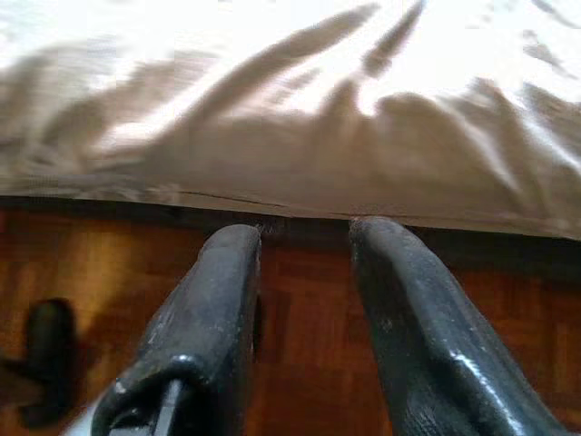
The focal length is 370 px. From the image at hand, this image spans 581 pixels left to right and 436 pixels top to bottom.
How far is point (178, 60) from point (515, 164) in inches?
11.96

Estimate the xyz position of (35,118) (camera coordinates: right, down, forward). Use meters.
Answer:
(-0.200, -0.078, 0.288)

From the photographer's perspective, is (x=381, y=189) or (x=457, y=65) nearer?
(x=457, y=65)

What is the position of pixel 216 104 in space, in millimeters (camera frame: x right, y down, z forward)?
(-56, -87, 284)

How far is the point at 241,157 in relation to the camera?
0.318m

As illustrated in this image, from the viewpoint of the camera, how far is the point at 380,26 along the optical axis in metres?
0.293

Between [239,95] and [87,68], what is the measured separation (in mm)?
114

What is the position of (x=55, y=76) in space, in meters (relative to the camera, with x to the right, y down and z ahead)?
(-0.173, -0.104, 0.271)

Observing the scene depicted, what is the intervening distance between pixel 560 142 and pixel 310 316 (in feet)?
1.717

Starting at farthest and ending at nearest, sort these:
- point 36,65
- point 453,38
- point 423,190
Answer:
point 423,190 → point 453,38 → point 36,65

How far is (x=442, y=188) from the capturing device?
34.8cm

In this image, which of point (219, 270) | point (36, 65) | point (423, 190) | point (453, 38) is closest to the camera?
point (219, 270)

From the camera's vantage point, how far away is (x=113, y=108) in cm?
28.4

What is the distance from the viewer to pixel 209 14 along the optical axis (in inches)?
10.94

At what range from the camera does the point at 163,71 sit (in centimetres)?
27.6

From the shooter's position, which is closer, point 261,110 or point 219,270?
point 219,270

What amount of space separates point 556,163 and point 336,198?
20.3 centimetres

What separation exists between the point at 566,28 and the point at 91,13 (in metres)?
0.395

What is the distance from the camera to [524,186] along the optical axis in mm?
342

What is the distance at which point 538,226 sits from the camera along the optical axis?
0.384 m

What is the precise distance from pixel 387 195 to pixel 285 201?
0.342ft

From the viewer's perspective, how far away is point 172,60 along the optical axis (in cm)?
27.6

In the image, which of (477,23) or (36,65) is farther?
(477,23)
